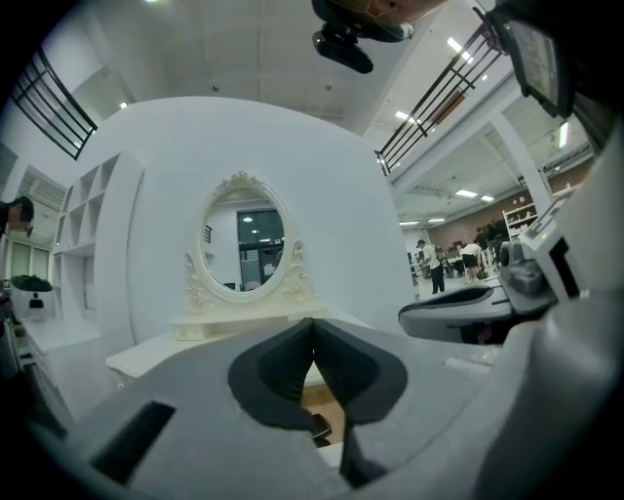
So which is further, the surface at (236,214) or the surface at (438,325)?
surface at (236,214)
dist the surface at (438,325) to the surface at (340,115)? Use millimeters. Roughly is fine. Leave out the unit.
6087
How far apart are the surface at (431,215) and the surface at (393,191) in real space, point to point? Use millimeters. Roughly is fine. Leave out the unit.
3731
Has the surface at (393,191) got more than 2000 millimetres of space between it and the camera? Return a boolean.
true
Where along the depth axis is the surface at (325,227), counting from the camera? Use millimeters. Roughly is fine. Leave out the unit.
854
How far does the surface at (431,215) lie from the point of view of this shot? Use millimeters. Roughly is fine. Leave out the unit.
5194
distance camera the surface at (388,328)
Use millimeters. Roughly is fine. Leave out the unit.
794
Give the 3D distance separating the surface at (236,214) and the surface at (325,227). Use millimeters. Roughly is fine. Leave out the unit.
517
